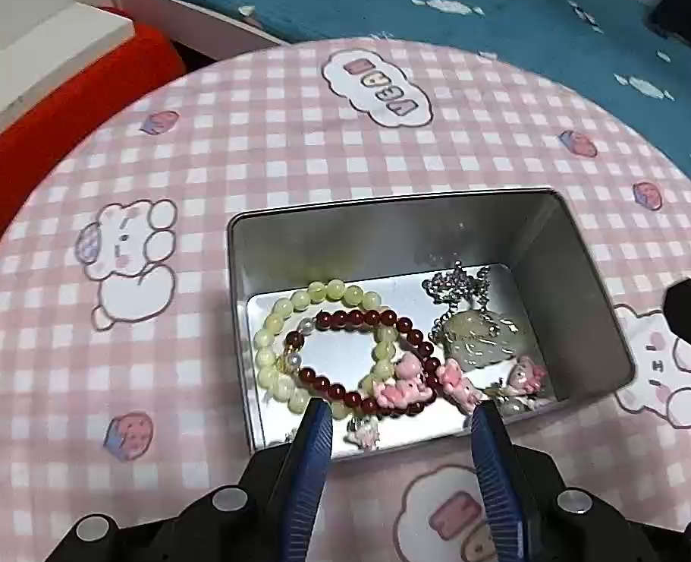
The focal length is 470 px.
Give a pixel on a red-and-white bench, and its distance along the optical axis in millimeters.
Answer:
[44,86], 789 millimeters

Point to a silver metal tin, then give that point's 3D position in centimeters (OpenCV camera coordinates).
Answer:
[583,269], at (10.0, -0.5, 17.9)

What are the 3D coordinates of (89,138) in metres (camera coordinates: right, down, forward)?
(-0.177, -0.096, 0.273)

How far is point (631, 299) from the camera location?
242 millimetres

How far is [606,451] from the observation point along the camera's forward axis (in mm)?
197

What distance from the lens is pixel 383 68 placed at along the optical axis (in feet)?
1.06

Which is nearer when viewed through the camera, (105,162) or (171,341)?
(171,341)

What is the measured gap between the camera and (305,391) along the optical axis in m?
0.20

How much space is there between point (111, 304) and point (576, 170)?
0.30 m

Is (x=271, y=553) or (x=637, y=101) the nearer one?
(x=271, y=553)

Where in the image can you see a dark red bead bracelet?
(347, 318)

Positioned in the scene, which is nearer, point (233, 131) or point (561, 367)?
point (561, 367)

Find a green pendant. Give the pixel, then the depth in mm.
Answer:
(479, 334), 217 mm

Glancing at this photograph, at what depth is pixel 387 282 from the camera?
23.3 centimetres

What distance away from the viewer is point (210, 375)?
0.675 feet

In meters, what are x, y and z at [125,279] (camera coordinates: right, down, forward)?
(-0.116, -0.002, 0.226)

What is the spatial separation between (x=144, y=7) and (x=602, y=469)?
1314 mm

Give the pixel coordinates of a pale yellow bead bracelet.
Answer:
(278, 322)

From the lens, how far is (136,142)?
10.74 inches

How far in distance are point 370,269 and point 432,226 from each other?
0.129 feet

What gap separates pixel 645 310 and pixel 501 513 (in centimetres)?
22.1

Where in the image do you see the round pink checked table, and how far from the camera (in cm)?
(264, 125), 28.5 cm

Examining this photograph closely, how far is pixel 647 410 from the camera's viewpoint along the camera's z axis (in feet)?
0.68
